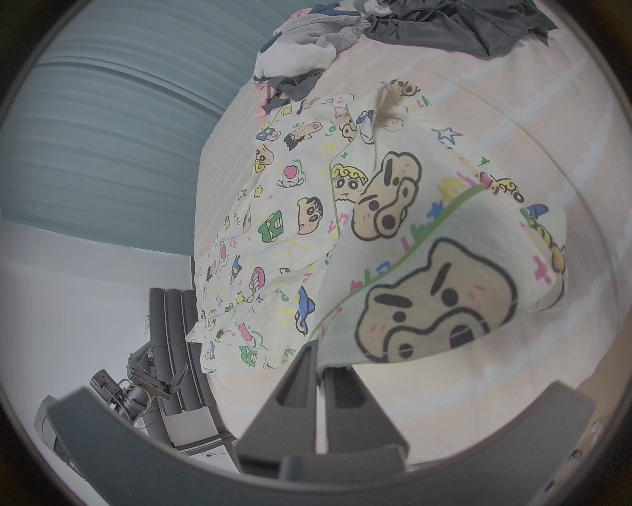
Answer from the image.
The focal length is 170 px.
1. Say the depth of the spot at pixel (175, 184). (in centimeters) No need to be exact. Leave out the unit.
119
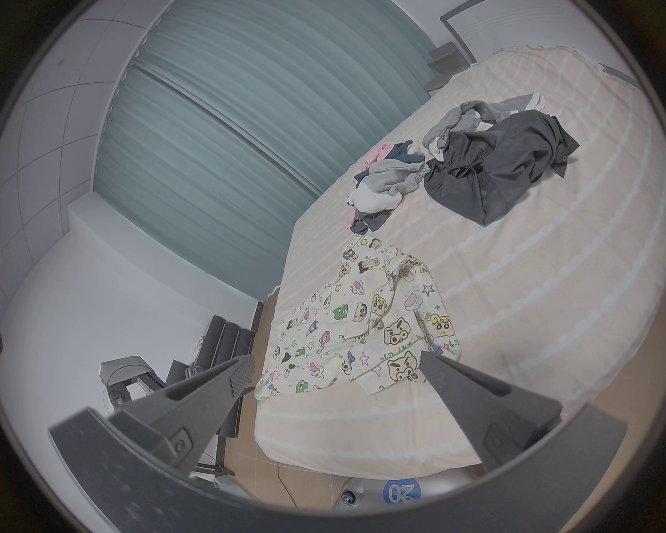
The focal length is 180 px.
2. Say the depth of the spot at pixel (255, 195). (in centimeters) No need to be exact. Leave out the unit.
153
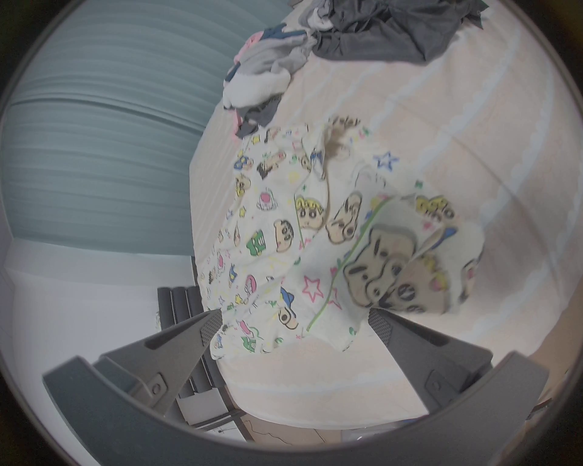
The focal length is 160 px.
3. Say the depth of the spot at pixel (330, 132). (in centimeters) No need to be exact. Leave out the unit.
15
